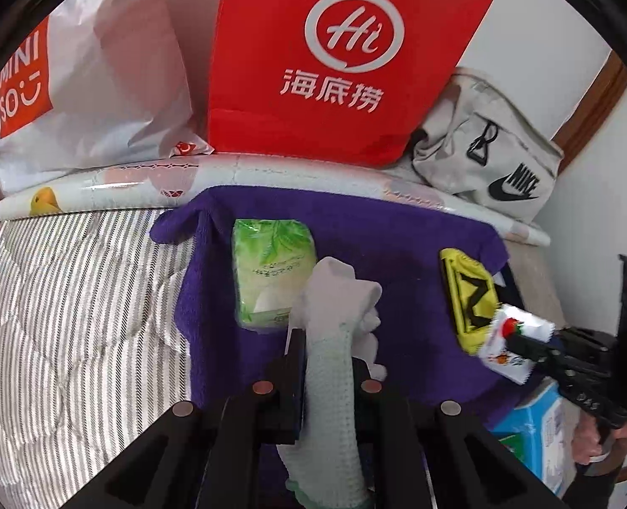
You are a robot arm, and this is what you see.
the green tissue pack at column 268, row 273 or the beige Nike bag at column 487, row 160 nearer to camera
green tissue pack
Which one is farther, camera-wise: the red paper bag at column 335, row 64 or the spot at pixel column 184, row 395?
red paper bag at column 335, row 64
Which is farther from the spot the photo was taken from, the spot at pixel column 470, row 430 or the purple towel at column 361, row 240?
purple towel at column 361, row 240
Along the optical axis, what's the offset from the rolled mat at column 150, row 186 to the yellow pouch at column 470, row 298? Answer in inches.
1.7
So how far away from us is the white-and-green work glove at column 331, row 382 in this picture? Answer in inches.
3.1
Which of the spot at pixel column 352, row 66 and the spot at pixel column 187, row 391 is the camera farther from?
spot at pixel column 352, row 66
What's the camera depth reading for the spot at pixel column 191, row 291? Answer in inches.
5.3
